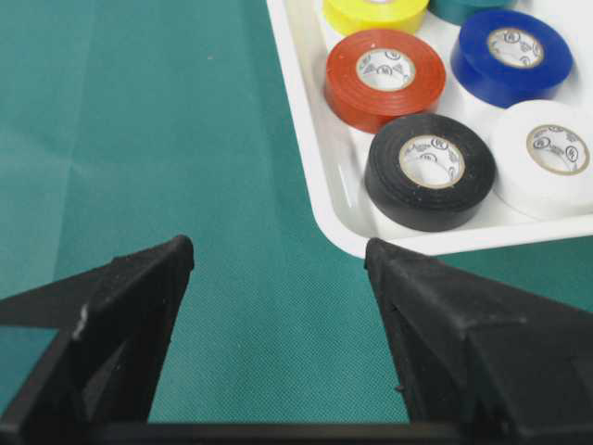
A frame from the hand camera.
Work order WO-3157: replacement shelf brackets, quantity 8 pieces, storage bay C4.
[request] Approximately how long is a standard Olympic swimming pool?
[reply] 50 metres
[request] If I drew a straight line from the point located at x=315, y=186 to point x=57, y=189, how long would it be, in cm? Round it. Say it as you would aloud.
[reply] Fifteen centimetres
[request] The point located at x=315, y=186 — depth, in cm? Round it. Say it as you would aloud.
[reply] Thirty centimetres
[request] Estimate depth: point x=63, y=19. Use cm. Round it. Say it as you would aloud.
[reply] Forty-one centimetres
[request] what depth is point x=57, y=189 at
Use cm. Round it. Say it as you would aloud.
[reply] Thirty-four centimetres
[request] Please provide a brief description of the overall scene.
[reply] A white tray holding rolls of tape in several colours, including red, blue, black, white and yellow, rests on a green surface. Two dark gripper fingers extend into view from the lower part of the image.
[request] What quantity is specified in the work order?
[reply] 8 pieces
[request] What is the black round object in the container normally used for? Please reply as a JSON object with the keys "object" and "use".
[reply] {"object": "roll of tape", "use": "wrapping, sealing or insulating things"}
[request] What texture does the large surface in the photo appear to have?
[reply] It appears to have a fine, woven, fabric-like texture.
